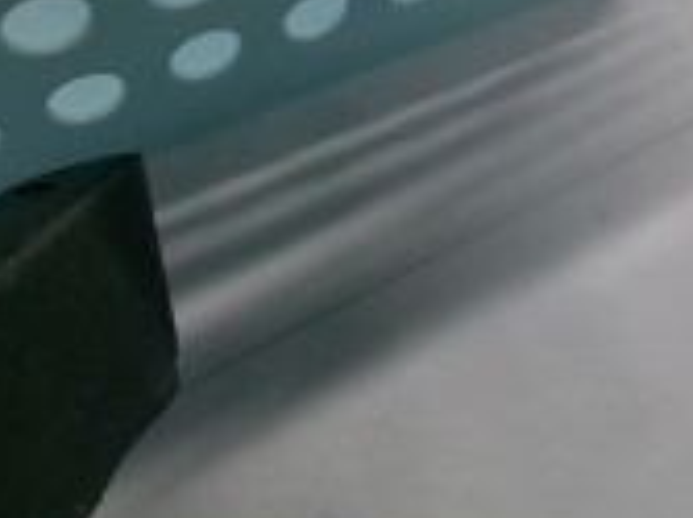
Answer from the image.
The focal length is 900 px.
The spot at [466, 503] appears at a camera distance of 116 mm.
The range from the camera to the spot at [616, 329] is 125 mm.
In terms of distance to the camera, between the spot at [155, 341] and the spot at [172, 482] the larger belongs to the spot at [172, 482].
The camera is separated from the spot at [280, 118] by 139 mm.
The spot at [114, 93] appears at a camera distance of 117 mm.
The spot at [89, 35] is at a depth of 104 mm.
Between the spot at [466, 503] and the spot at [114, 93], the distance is 68 mm.
